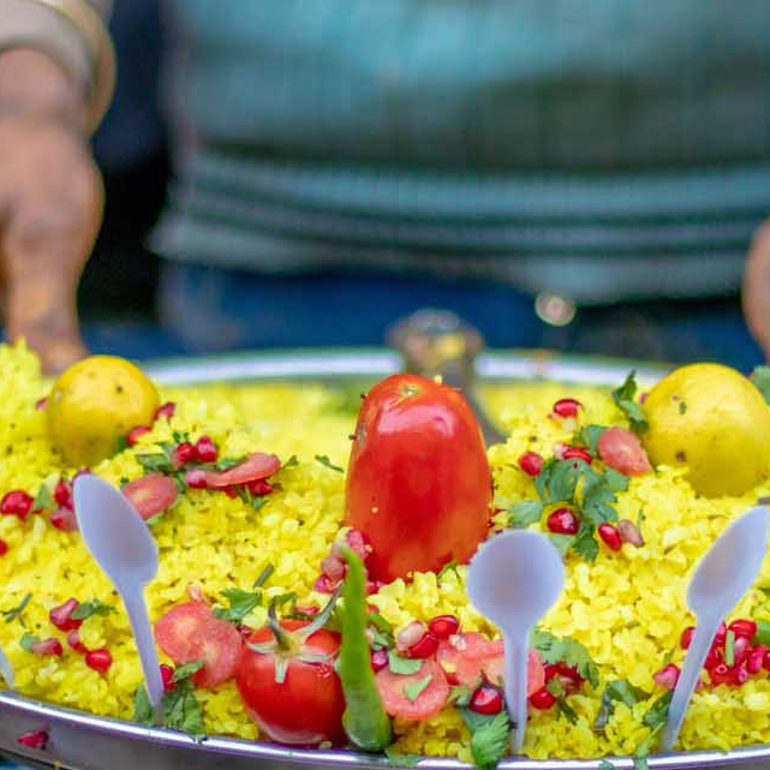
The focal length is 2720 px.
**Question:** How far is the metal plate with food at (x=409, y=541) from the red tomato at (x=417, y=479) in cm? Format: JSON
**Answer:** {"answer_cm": 2.3}

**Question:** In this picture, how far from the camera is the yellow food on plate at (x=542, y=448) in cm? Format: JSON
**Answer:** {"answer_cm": 102.6}

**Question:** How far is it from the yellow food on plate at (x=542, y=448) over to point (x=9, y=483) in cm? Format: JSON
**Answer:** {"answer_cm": 21.4}

